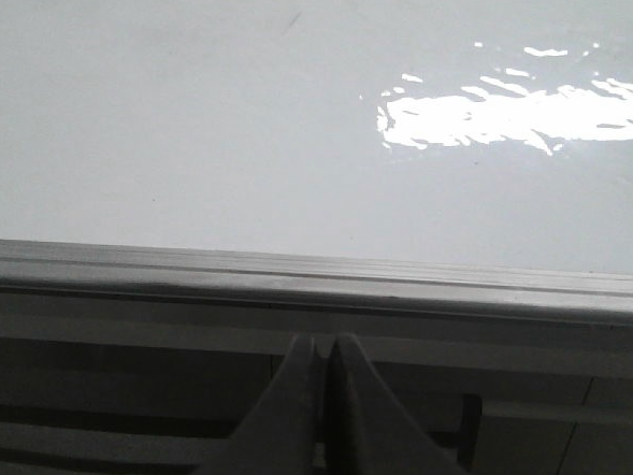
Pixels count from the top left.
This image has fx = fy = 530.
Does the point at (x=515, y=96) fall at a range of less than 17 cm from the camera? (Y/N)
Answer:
N
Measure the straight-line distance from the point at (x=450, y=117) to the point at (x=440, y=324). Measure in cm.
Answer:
10.0
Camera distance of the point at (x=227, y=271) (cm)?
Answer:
24.6
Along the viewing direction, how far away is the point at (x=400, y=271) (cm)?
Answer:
24.1
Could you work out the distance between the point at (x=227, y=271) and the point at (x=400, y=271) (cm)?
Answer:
8.0
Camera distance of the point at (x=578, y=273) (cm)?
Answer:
23.5
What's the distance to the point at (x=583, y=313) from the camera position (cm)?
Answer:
22.9
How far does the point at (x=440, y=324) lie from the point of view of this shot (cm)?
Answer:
23.4
